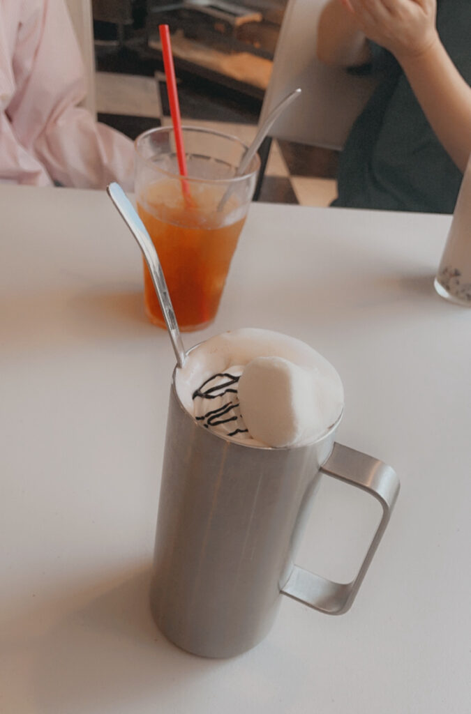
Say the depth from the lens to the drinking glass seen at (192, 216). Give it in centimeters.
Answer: about 82.7 centimetres
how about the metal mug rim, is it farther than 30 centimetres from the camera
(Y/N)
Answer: Y
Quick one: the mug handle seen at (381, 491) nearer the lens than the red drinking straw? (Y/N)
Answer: Y
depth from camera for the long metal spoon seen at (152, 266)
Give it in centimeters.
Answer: about 56.8 centimetres
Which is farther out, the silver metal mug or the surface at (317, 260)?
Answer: the surface at (317, 260)
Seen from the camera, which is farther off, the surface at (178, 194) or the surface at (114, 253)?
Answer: the surface at (114, 253)
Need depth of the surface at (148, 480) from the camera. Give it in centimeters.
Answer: about 71.3 centimetres
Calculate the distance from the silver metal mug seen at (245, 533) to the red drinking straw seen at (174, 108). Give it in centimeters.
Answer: about 41.6 centimetres
